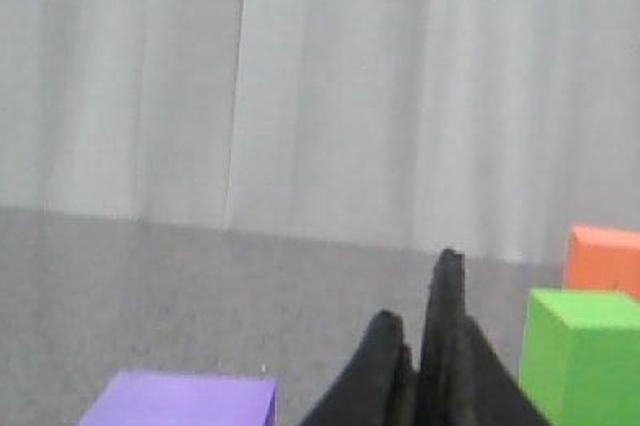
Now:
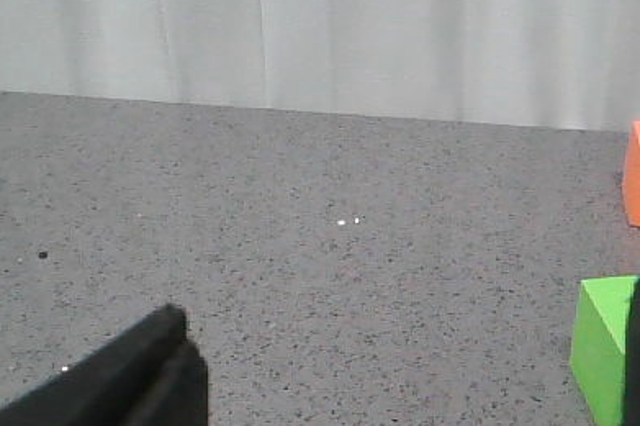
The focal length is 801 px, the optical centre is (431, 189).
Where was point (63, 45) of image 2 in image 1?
[36, 158]
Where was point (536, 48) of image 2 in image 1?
[482, 182]
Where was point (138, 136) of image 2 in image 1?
[95, 235]
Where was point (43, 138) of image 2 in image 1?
[0, 229]
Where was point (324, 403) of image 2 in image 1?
hidden
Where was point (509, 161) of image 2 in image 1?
hidden
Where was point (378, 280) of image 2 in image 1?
[329, 330]
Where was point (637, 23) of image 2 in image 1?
[571, 164]
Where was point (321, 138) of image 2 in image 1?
[276, 248]
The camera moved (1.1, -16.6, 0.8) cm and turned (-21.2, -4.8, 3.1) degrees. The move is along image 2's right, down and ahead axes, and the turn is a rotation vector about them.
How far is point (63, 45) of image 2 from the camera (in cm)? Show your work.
Match in image 1: (36, 158)
Lens distortion: small
Corrected for the turn = (36, 158) rotated by (21.2, 4.8, -3.1) degrees = (79, -129)
Disparity in y = -129 - 45 = -174 px
Pixels from centre = -129 - 189 = -318 px
Depth = (focal length * move down - pixels from centre * move ahead) / disparity = (801 * (-16.6) - (-318) * 0.8) / (-174) = (-13296.6 - (-254.4)) / (-174) = -13042.2 / (-174) = 75.0 cm
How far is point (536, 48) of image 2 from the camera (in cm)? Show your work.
Match in image 1: (482, 182)
Lens distortion: small
Corrected for the turn = (482, 182) rotated by (21.2, 4.8, -3.1) degrees = (548, -136)
Disparity in y = -136 - 48 = -184 px
Pixels from centre = -136 - 189 = -325 px
Depth = (focal length * move down - pixels from centre * move ahead) / disparity = (801 * (-16.6) - (-325) * 0.8) / (-184) = (-13296.6 - (-260)) / (-184) = -13036.6 / (-184) = 70.9 cm
